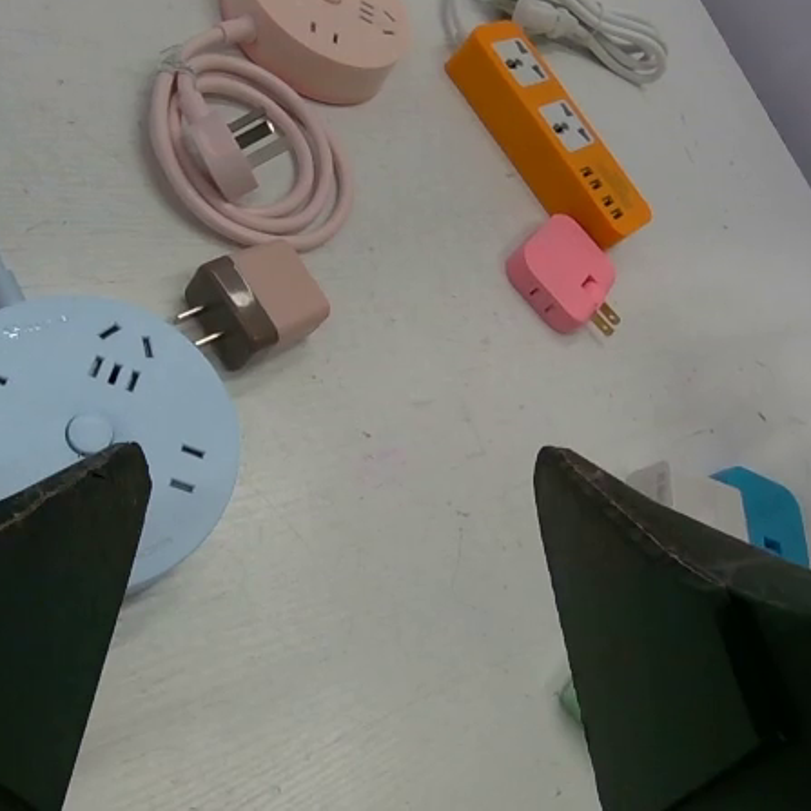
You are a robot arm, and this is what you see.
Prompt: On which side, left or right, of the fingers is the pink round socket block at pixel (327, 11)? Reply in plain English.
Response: The pink round socket block at pixel (327, 11) lies to the gripper's left.

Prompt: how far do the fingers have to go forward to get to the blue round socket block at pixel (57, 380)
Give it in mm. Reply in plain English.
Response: The fingertips would come level with the blue round socket block at pixel (57, 380) after a forward move of 63 mm.

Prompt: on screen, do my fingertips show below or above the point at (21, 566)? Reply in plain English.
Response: In the shot, the fingertips are above the point at (21, 566).

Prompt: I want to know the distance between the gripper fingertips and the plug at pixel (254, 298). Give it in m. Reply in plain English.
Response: The distance separating the plug at pixel (254, 298) from the fingertips is 0.145 m.

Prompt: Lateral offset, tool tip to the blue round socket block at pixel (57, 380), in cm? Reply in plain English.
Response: In the left-right direction, the blue round socket block at pixel (57, 380) is displaced from the claw by 9.4 cm left.

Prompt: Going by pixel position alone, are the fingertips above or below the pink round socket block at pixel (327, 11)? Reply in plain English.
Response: The fingertips appear below the pink round socket block at pixel (327, 11) in the picture.

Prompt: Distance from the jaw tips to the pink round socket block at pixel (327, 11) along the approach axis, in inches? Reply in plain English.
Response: To be level with the pink round socket block at pixel (327, 11), the gripper must still advance 12.0 in.

